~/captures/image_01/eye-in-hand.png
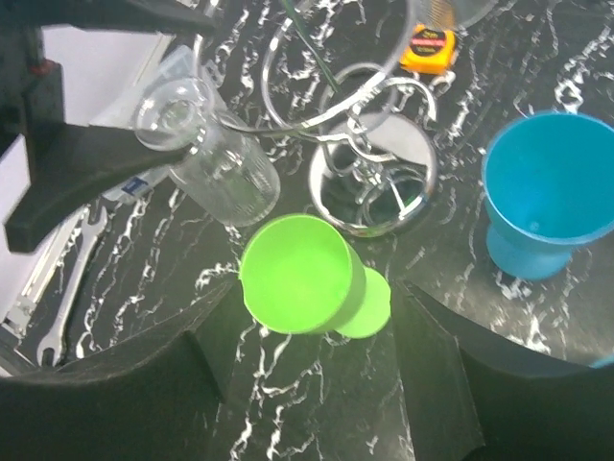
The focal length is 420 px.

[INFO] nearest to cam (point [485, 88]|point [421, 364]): point [421, 364]
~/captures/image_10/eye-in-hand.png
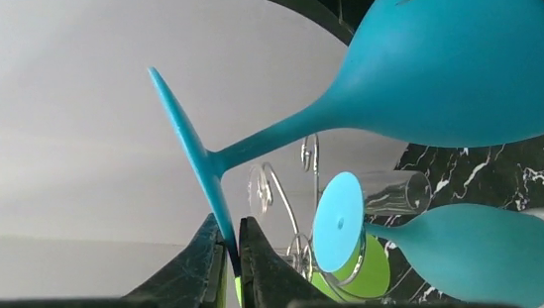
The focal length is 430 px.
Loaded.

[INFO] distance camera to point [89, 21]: 0.514 m
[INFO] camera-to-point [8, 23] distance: 0.488 m
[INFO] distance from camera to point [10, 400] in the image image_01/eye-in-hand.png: 0.045 m
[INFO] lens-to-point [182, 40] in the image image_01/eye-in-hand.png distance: 0.649 m
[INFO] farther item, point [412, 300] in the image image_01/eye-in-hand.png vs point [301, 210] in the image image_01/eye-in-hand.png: point [301, 210] in the image image_01/eye-in-hand.png
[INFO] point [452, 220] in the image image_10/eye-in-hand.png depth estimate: 0.333 m
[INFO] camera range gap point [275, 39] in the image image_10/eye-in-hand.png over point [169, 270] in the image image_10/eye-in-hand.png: 0.505 m
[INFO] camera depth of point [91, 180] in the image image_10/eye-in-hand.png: 0.673 m
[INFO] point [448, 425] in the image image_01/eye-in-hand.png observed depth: 0.084 m
